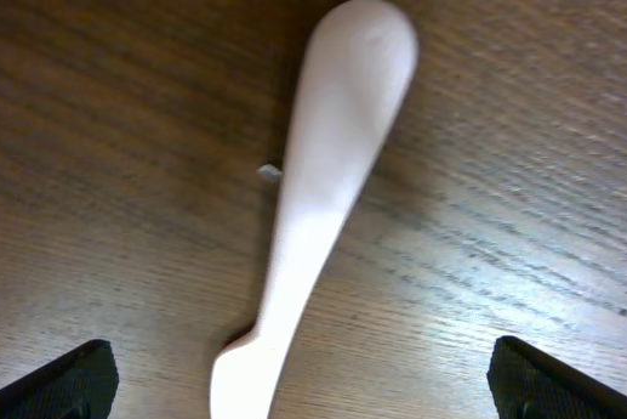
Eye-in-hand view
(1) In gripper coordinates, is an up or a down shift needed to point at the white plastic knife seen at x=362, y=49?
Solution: Up
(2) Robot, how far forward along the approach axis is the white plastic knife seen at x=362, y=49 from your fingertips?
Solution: 1.7 centimetres
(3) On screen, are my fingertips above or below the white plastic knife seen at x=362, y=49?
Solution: Below
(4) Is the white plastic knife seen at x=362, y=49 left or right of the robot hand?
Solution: Right
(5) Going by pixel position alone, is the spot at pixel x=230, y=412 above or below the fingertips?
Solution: Below
